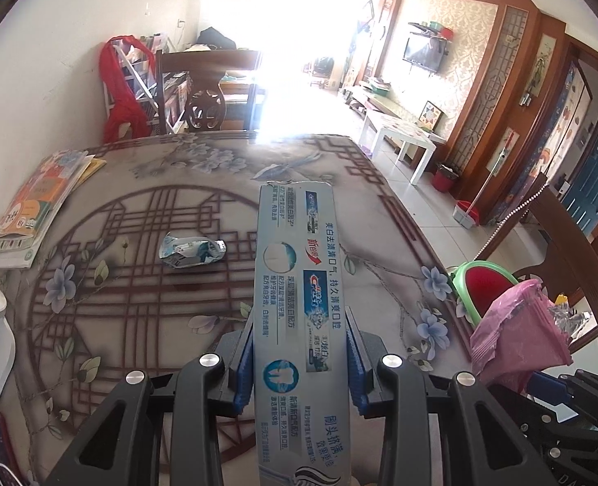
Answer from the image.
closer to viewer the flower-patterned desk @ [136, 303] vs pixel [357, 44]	The flower-patterned desk @ [136, 303].
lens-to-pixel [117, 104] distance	0.691 m.
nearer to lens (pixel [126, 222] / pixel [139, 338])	Pixel [139, 338].
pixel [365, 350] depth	0.083 m.
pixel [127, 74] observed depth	0.650 m.
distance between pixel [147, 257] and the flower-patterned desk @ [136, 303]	0.071 m.
